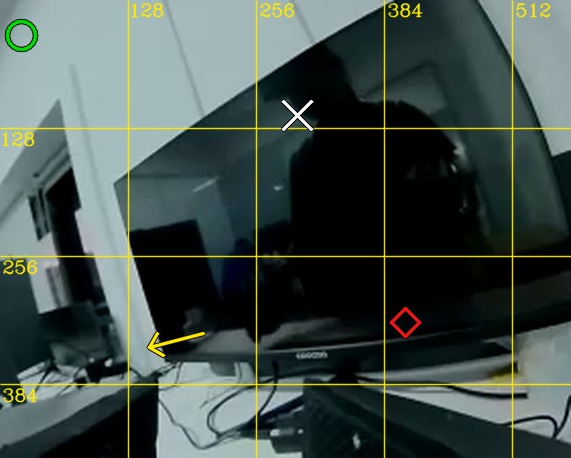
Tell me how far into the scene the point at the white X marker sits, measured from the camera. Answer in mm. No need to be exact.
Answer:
359 mm
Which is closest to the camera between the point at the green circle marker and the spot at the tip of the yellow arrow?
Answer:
the spot at the tip of the yellow arrow
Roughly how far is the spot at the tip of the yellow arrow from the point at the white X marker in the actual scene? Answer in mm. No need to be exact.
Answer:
823 mm
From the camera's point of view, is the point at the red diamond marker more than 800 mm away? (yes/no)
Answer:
no
